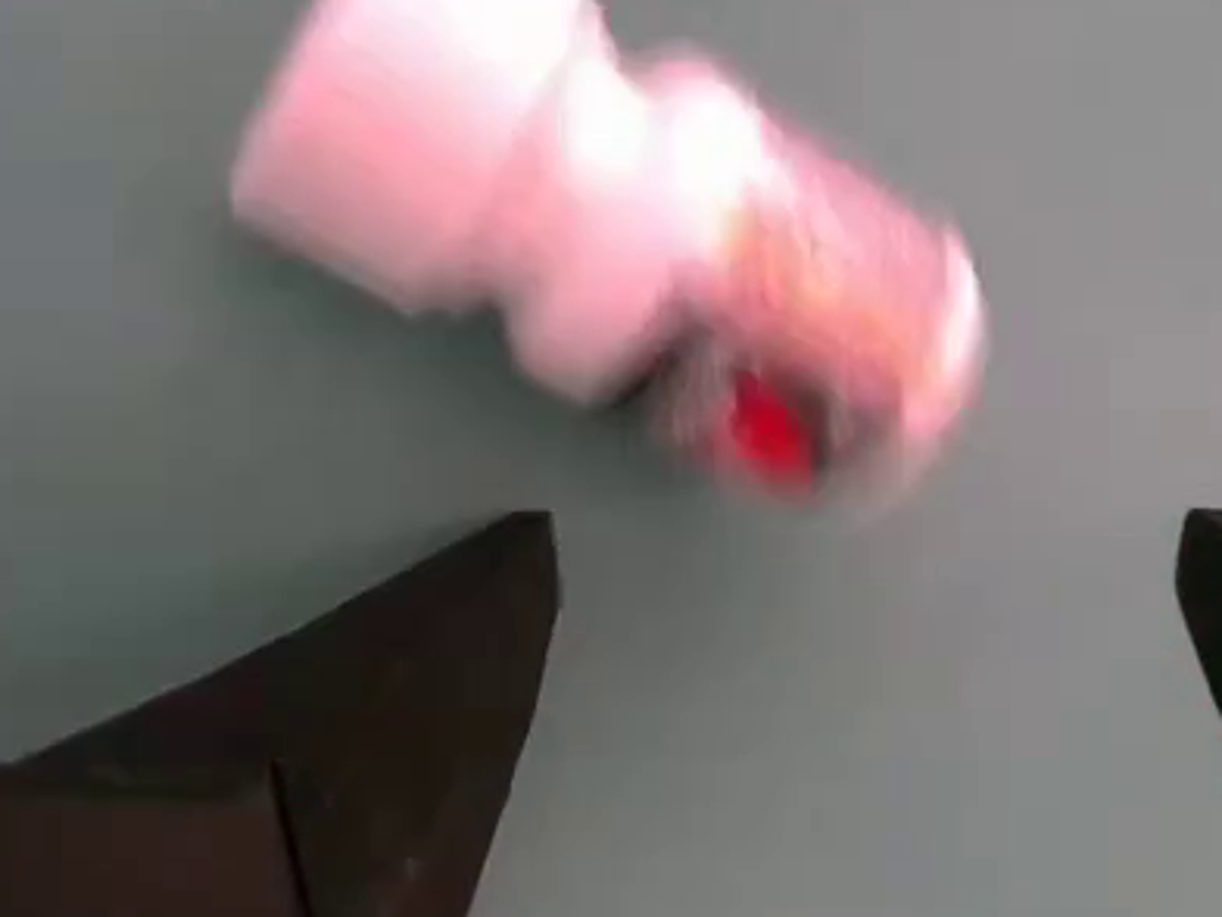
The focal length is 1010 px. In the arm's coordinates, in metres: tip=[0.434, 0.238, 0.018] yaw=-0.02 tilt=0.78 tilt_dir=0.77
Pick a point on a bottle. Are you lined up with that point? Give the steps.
Bottle: at (487, 166)
Going straight down, the gripper lands at: (726, 546)
Error right in the image: about -0.044 m
Error up in the image: about 0.032 m
Image right, in the arm's axes = (cos(yaw), sin(yaw)) = (cos(-0.02), sin(-0.02)) = (1.000, -0.020)
Image up, in the arm's axes = (-sin(yaw), cos(yaw)) = (0.020, 1.000)
Move = error right * image right + error up * image up = -0.044 * (1.000, -0.020) + 0.032 * (0.020, 1.000) = (-0.043, 0.033) m
New position = tip + move = (0.434, 0.238) + (-0.043, 0.033) = (0.391, 0.271) m
Distance to move = sqrt((-0.043)^2 + 0.033^2) = 0.054 m
Lined up (within 0.02 m)? 0.054 >= 0.02, so no
